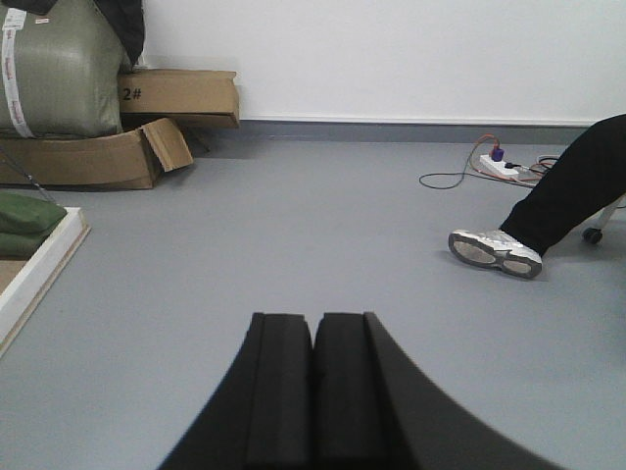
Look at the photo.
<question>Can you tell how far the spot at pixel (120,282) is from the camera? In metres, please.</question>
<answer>It's 1.534m away.</answer>
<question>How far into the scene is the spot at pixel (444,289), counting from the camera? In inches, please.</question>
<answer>Roughly 60.3in.</answer>
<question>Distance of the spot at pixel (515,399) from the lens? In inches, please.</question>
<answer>Somewhere near 47.0in.</answer>
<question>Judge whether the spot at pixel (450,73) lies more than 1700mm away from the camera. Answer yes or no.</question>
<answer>yes</answer>
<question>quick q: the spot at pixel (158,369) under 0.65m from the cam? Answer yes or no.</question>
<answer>no</answer>
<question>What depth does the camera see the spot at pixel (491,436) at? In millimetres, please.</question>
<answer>85mm from the camera.</answer>
